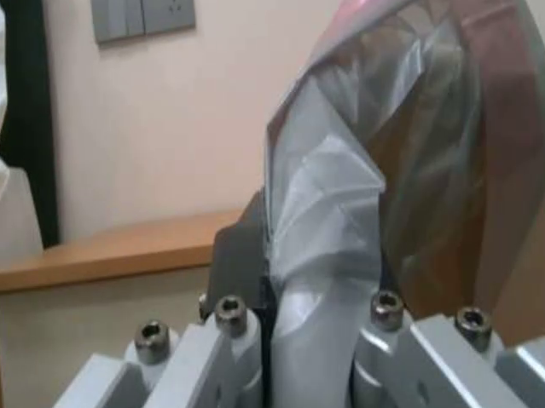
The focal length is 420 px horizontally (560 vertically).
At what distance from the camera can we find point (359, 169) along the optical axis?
0.120 m

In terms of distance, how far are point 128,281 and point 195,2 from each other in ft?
1.382

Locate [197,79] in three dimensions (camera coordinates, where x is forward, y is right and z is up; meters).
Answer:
(0.670, -0.122, 0.152)

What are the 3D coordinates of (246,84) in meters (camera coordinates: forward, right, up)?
(0.665, -0.041, 0.144)

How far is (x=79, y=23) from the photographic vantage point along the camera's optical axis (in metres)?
0.679

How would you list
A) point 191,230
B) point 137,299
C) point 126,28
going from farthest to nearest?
point 126,28 > point 191,230 > point 137,299

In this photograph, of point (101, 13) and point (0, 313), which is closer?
point (0, 313)

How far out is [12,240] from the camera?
0.522m

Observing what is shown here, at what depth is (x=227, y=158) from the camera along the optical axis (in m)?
0.674

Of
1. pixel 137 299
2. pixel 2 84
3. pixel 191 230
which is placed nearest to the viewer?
pixel 137 299

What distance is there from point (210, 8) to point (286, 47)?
133 millimetres

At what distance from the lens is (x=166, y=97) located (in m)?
0.675

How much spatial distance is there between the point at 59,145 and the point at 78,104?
2.43 inches

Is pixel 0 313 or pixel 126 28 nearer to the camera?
pixel 0 313

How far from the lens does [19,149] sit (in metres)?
0.628

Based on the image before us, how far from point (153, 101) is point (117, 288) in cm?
36.3

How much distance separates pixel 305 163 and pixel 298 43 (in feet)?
1.836

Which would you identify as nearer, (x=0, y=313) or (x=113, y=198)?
(x=0, y=313)

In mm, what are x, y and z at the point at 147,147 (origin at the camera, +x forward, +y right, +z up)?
(681, -206, 70)

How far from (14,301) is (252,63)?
42.4 cm

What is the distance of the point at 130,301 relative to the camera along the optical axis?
14.58 inches

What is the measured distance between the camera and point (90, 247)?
449mm

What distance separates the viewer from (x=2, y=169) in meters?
0.505
